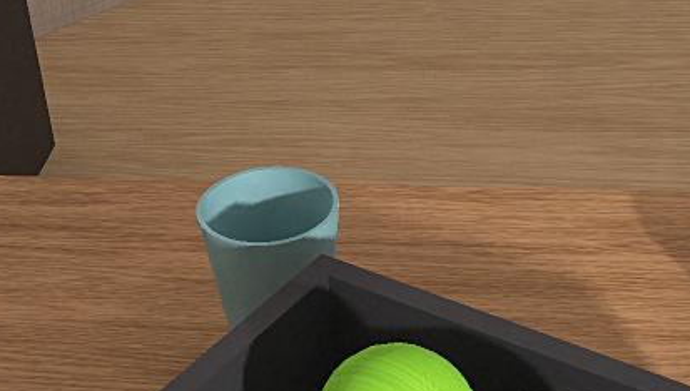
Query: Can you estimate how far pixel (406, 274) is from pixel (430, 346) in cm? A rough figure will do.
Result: about 22cm
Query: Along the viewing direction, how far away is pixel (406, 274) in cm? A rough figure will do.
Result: about 98cm
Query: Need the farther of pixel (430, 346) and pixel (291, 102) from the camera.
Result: pixel (291, 102)
